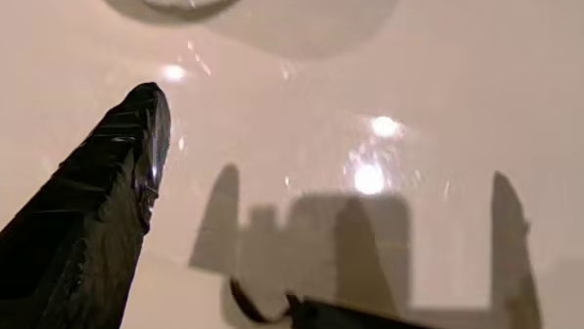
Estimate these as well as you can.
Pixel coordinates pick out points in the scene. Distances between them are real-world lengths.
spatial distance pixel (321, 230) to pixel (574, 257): 3.8 in
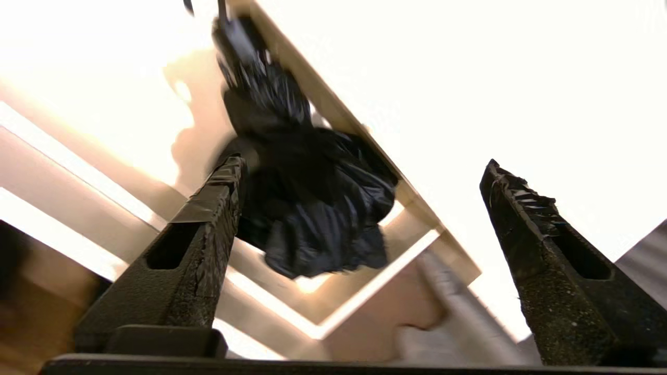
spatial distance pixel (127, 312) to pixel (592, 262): 4.1 in
